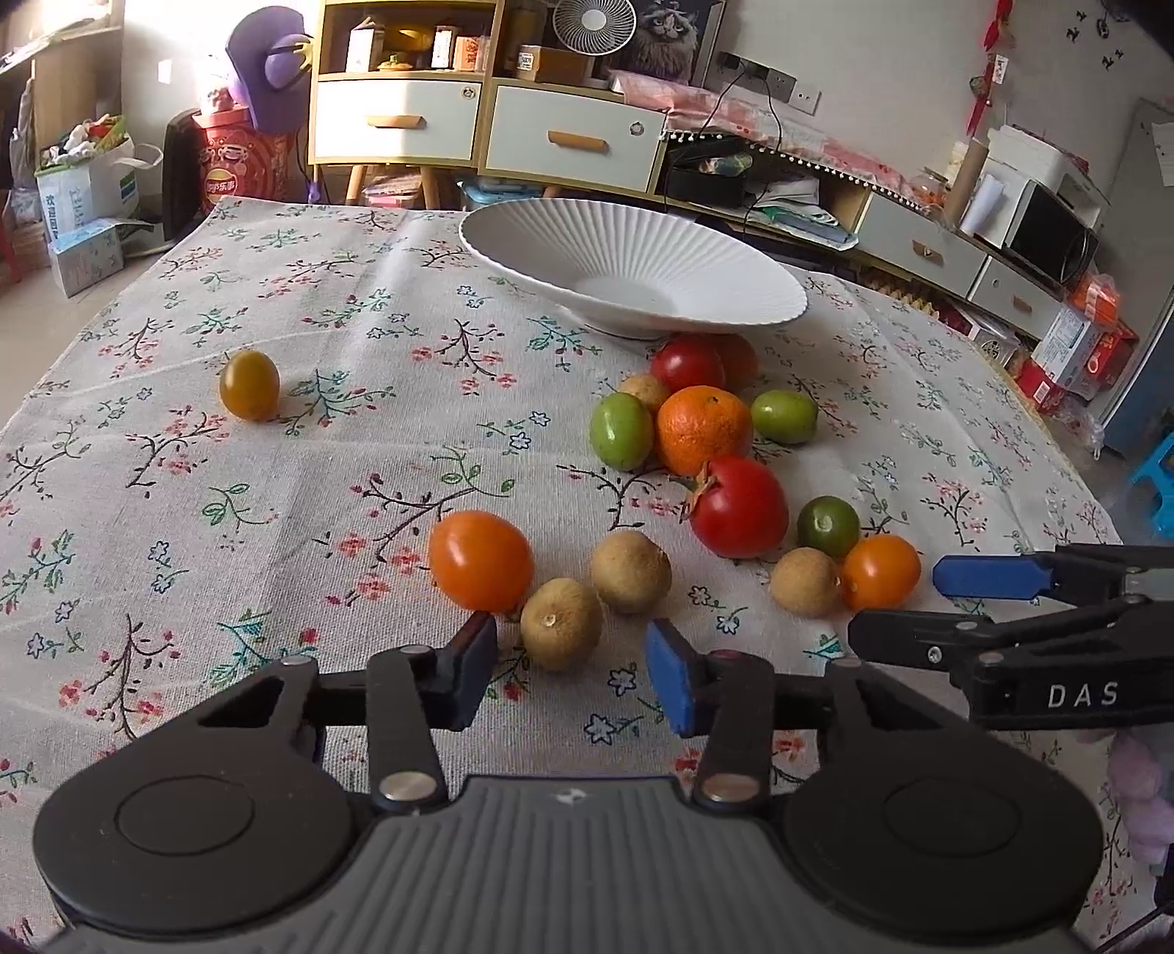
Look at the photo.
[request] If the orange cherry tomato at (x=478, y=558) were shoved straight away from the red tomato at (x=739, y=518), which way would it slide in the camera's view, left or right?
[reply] Left
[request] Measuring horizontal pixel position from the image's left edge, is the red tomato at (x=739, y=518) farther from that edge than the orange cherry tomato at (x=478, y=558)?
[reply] Yes
